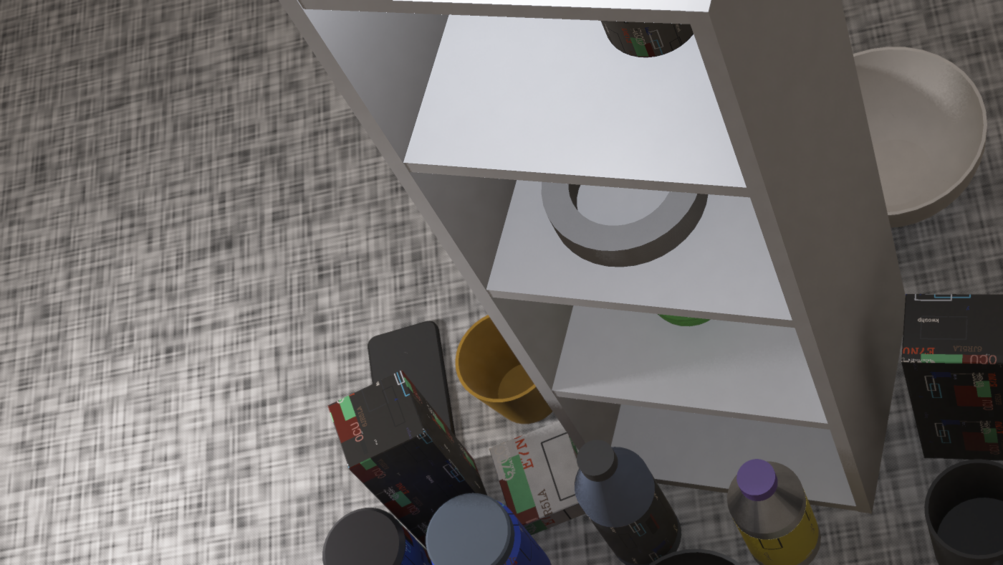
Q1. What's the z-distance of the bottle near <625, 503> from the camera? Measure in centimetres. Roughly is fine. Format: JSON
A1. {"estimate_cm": 141}

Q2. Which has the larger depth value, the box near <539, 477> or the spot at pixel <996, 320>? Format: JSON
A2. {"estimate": "box near <539, 477>"}

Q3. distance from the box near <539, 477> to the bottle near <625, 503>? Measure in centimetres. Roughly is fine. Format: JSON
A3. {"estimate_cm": 17}

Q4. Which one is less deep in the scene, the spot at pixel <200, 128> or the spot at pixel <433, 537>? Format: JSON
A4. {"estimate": "spot at pixel <433, 537>"}

